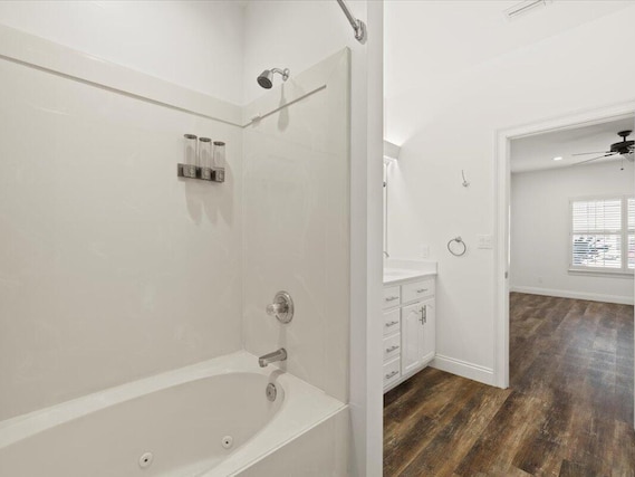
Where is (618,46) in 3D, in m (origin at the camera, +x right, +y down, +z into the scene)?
(2.00, -1.27, 2.03)

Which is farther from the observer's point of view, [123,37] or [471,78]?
[471,78]

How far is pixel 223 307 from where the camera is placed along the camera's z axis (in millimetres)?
1772

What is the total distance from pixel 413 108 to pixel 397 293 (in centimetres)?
192

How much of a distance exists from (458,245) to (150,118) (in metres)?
2.53

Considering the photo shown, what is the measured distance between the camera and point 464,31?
7.46ft

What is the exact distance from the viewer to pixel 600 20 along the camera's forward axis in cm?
209

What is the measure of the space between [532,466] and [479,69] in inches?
114

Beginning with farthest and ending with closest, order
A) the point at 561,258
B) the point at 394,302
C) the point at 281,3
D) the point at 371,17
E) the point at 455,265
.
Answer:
the point at 561,258
the point at 455,265
the point at 394,302
the point at 281,3
the point at 371,17

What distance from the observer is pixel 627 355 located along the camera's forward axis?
3152 mm

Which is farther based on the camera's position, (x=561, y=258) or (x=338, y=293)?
(x=561, y=258)

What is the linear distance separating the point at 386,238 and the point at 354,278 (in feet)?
7.05

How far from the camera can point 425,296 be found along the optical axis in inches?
108

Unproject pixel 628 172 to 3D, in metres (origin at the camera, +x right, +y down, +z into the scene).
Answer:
(5.53, -1.17, 5.43)

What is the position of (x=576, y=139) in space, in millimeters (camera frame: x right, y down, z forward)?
(3656, -1402, 4327)

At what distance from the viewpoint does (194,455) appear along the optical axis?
1.44 m

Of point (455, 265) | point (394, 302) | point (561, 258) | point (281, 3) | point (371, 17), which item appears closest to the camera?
point (371, 17)

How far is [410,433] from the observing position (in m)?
1.94

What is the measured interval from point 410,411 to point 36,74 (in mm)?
2740

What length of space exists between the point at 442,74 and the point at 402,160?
837 millimetres

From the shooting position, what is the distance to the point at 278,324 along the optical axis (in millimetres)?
1612

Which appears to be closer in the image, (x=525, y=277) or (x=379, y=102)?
(x=379, y=102)

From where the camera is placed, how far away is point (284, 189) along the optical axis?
157 cm
